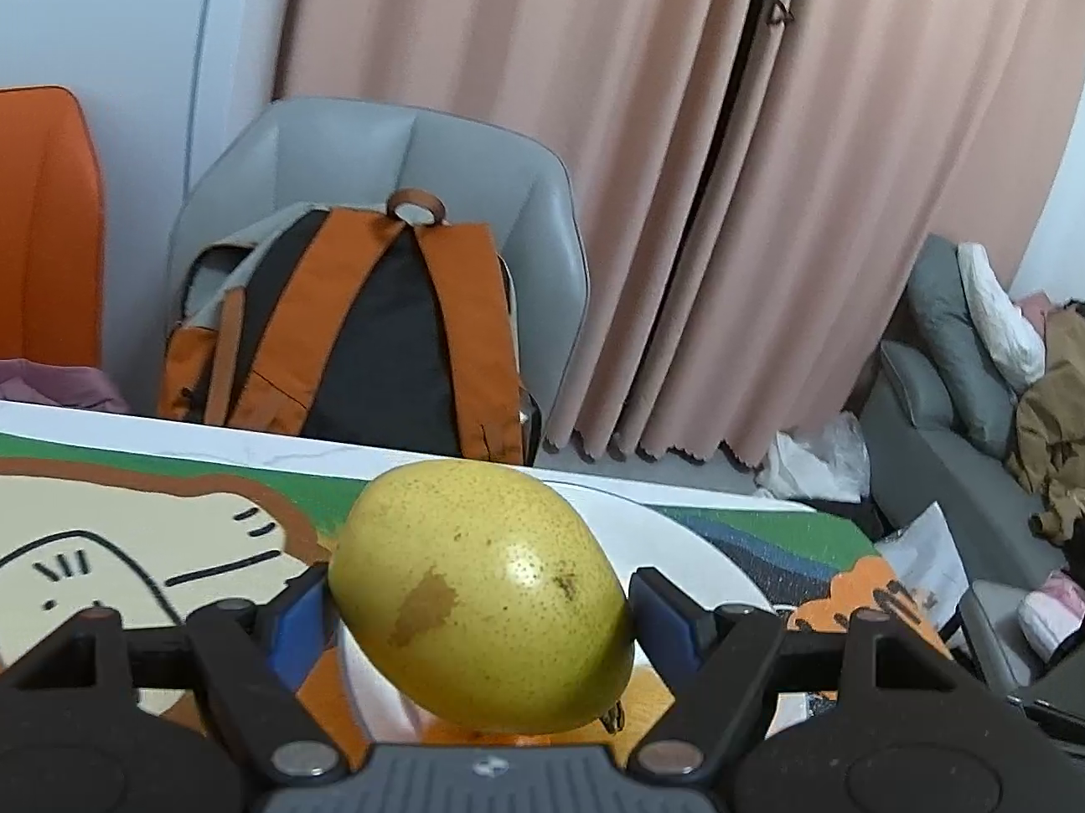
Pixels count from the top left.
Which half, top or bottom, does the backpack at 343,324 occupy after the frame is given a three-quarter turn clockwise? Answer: bottom
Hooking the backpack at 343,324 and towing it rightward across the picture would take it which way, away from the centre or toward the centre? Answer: toward the centre
